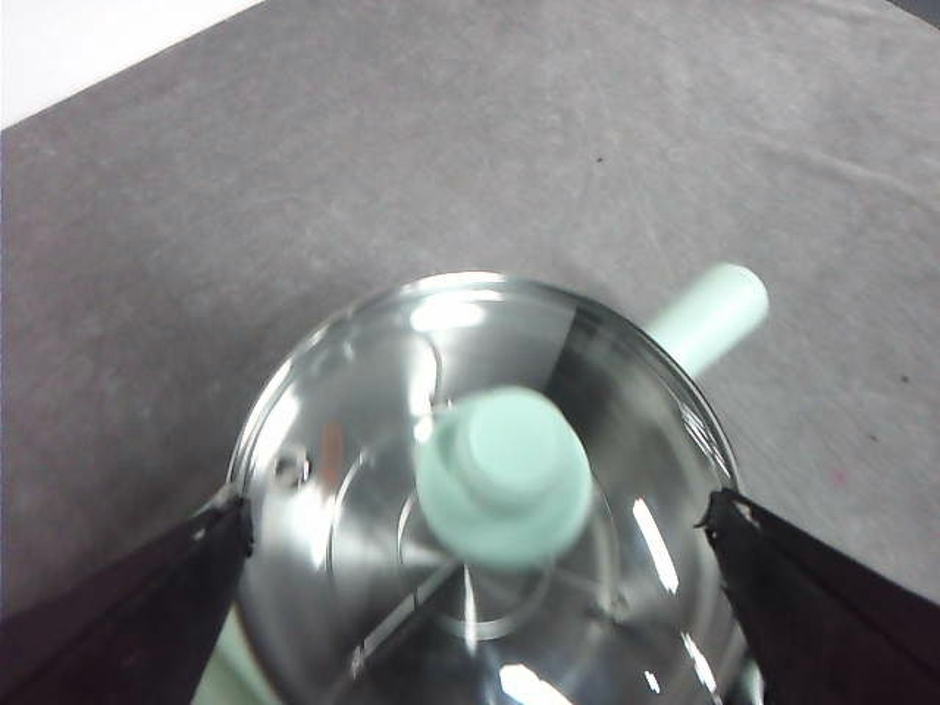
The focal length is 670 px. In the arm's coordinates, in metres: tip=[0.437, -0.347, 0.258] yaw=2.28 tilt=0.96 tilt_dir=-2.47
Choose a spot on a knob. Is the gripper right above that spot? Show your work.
Knob: at (504, 473)
Going straight down, the gripper lands at: (466, 642)
Error right in the picture ≈ 0.007 m
Error up in the picture ≈ 0.023 m
Picture right, in the arm's axes = (cos(yaw), sin(yaw)) = (cos(2.28), sin(2.28)) = (-0.651, 0.759)
Picture up, in the arm's axes = (-sin(yaw), cos(yaw)) = (-0.759, -0.651)
Move = error right × picture right + error up × picture up = 0.007 × (-0.651, 0.759) + 0.023 × (-0.759, -0.651) = (-0.022, -0.010) m
Target = tip + move = (0.437, -0.347) + (-0.022, -0.010) = (0.415, -0.357) m
Length of the move = √((-0.022)² + (-0.010)²) = 0.024 m
Lined up (within 0.02 m)? 0.024 ≥ 0.02, so no
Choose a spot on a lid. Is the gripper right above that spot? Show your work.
Lid: at (351, 442)
Going straight down, the gripper lands at: (466, 642)
Error right in the picture ≈ -0.039 m
Error up in the picture ≈ 0.057 m
Picture right, in the arm's axes = (cos(yaw), sin(yaw)) = (cos(2.28), sin(2.28)) = (-0.651, 0.759)
Picture up, in the arm's axes = (-sin(yaw), cos(yaw)) = (-0.759, -0.651)
Move = error right × picture right + error up × picture up = -0.039 × (-0.651, 0.759) + 0.057 × (-0.759, -0.651) = (-0.018, -0.067) m
Target = tip + move = (0.437, -0.347) + (-0.018, -0.067) = (0.419, -0.414) m
Length of the move = √((-0.018)² + (-0.067)²) = 0.069 m
Lined up (within 0.02 m)? 0.069 ≥ 0.02, so no
